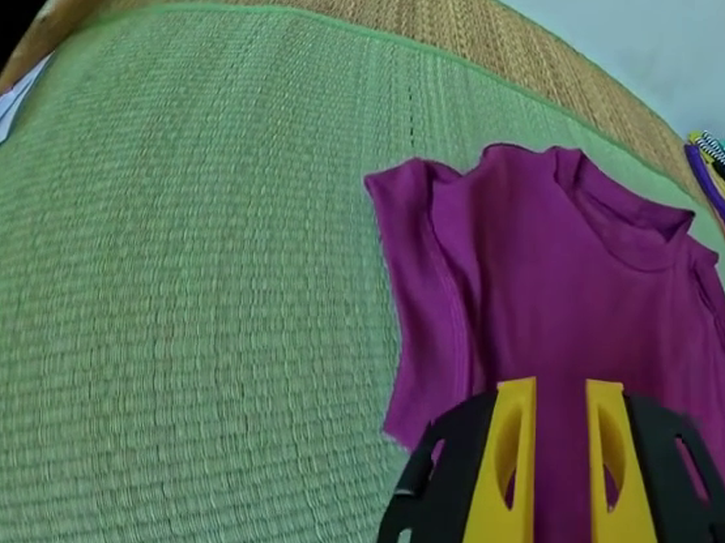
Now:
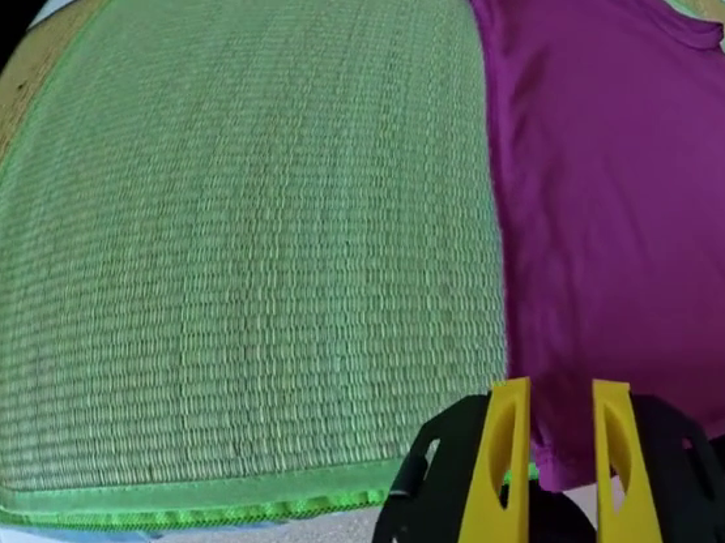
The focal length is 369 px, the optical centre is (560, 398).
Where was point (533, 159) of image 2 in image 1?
out of view
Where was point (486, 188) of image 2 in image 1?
out of view
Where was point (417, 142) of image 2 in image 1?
out of view
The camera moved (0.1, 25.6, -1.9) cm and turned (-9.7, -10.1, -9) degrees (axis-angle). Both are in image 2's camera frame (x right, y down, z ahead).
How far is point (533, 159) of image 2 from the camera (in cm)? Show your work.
Same point in image 1: out of view, so can't triangulate
Estimated depth ≈ 22.8 cm
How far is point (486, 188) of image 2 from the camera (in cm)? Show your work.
Same point in image 1: out of view, so can't triangulate
Estimated depth ≈ 21.5 cm
